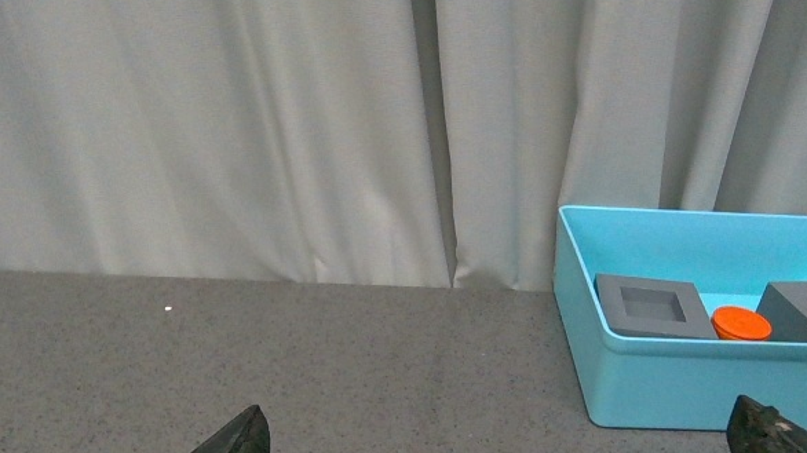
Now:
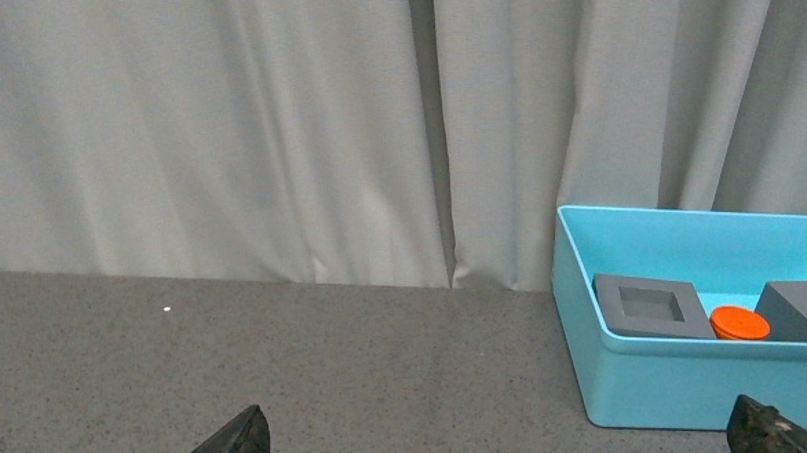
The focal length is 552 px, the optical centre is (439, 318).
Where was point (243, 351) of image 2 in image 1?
[244, 351]
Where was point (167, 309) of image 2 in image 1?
[168, 308]
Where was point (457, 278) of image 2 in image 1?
[459, 278]
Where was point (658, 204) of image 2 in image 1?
[660, 204]
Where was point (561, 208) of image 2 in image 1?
[562, 208]
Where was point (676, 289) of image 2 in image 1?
[678, 289]
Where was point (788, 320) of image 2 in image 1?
[790, 320]
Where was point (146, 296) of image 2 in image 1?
[147, 296]
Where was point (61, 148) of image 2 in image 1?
[62, 147]
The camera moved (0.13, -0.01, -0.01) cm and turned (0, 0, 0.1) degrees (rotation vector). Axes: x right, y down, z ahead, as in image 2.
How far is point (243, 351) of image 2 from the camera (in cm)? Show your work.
In image 1: (244, 351)
Lens distortion: small
Corrected for the turn = (244, 351) rotated by (0, 0, -0.1) degrees = (244, 351)
Parallax in x = 244 - 243 = 1 px, too small to triangulate
Depth by eye ≈ 54.9 cm
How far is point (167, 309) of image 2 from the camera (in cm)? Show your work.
In image 1: (168, 308)
Lens distortion: small
Corrected for the turn = (168, 308) rotated by (0, 0, -0.1) degrees = (168, 308)
Parallax in x = 168 - 167 = 1 px, too small to triangulate
Depth by eye ≈ 61.0 cm
